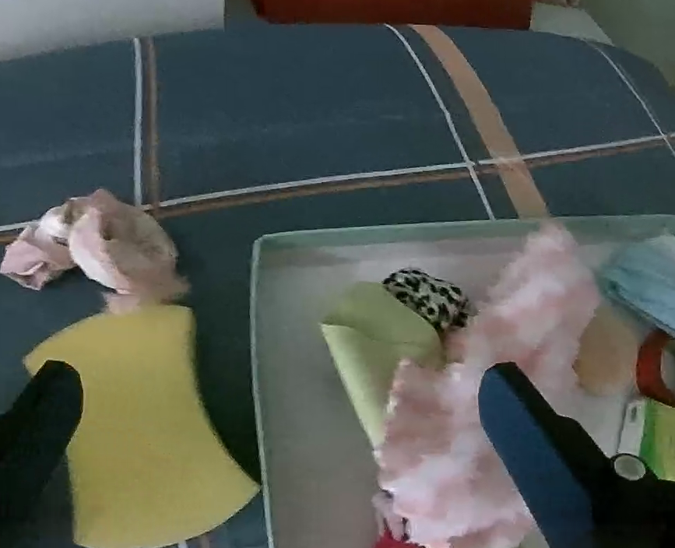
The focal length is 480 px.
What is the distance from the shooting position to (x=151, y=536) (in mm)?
149

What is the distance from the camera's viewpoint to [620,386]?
24.5cm

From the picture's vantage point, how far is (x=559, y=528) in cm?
7.4

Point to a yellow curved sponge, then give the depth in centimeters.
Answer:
(140,436), 16.3 centimeters

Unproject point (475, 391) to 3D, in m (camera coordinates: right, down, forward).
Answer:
(0.049, 0.041, 0.160)

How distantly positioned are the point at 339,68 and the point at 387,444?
10.00 inches

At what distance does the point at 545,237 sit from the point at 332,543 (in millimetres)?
159

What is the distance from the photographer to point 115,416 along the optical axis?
6.49 inches

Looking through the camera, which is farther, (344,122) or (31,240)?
(344,122)

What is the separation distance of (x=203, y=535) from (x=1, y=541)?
13.8 cm

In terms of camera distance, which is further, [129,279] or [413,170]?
[413,170]

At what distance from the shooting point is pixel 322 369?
0.710 ft

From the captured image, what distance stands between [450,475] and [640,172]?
1.031 ft

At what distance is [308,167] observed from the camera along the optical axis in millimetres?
266

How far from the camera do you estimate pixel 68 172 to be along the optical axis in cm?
23.5

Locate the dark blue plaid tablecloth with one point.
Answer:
[319, 117]

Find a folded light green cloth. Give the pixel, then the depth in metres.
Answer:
(377, 342), 0.181 metres

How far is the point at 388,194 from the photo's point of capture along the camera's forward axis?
269 millimetres

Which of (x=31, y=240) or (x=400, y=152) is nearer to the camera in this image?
(x=31, y=240)

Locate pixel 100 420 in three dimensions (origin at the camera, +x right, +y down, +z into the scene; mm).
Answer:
(-89, 59, 163)

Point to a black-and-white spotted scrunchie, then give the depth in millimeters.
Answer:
[424, 300], 197 millimeters
